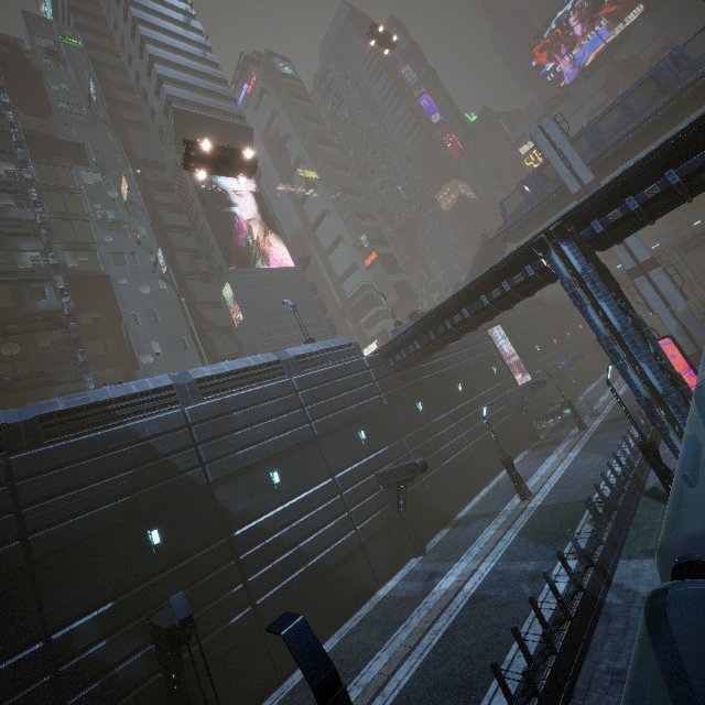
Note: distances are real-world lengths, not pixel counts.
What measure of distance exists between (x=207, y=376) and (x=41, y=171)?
93.8 ft

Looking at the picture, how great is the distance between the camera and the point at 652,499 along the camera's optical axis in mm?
14359

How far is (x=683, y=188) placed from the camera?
13.2m

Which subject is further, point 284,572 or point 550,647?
point 284,572

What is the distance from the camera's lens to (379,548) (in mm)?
19000

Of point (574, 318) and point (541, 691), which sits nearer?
point (541, 691)

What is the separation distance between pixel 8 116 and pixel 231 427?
111ft

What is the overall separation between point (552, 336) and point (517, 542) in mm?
36999

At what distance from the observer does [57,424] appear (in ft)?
45.9

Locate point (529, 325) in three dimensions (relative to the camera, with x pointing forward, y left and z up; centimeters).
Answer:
(4316, -2165, 330)

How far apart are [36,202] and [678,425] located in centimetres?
4429

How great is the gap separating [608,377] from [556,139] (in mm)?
32161

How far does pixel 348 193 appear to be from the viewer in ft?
215

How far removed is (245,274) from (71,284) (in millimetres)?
14227

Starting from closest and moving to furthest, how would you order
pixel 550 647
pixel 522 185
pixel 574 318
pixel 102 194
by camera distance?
pixel 550 647 < pixel 102 194 < pixel 522 185 < pixel 574 318

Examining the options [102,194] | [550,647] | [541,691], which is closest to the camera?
[541,691]

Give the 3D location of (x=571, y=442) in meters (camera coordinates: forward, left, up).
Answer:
(26.62, -16.52, -6.78)

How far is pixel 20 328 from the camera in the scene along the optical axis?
75.6 ft

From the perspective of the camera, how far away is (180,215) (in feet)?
126

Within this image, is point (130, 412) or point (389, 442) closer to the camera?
point (130, 412)

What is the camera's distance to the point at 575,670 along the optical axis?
8594 millimetres

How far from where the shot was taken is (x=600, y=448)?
73.9 feet

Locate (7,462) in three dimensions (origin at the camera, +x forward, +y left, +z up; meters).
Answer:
(12.32, 12.07, -3.83)
